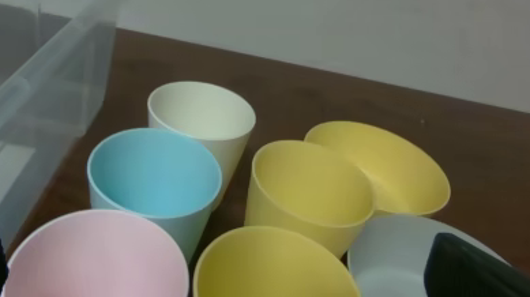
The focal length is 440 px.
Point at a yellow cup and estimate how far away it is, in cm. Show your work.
Location: (408, 176)
Edges: (340, 121), (432, 212)
Apparent size = √((432 - 340)² + (212 - 121)²) = 129 px
True size ≈ 10.7 cm
Distance = focal length · true size / apparent size = 440 · 10.7 / 129 = 36.5 cm
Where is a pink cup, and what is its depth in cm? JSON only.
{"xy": [96, 289], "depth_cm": 23.7}
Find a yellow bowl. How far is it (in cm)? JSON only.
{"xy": [311, 190], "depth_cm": 31.1}
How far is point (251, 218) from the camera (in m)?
0.270
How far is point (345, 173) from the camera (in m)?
0.294
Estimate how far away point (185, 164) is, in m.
0.282
